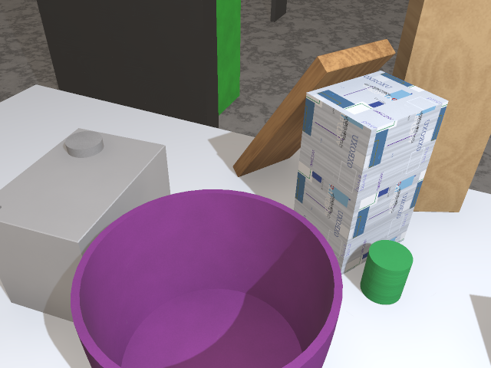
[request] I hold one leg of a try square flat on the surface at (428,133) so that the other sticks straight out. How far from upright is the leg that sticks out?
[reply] Approx. 90°
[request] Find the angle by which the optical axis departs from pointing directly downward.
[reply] Approx. 53°
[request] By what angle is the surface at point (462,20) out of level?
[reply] Approx. 90°
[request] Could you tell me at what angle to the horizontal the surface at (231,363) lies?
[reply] Approx. 0°
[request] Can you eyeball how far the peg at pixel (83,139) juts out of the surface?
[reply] Approx. 0.007 m
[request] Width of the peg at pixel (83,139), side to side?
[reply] Approx. 0.024 m
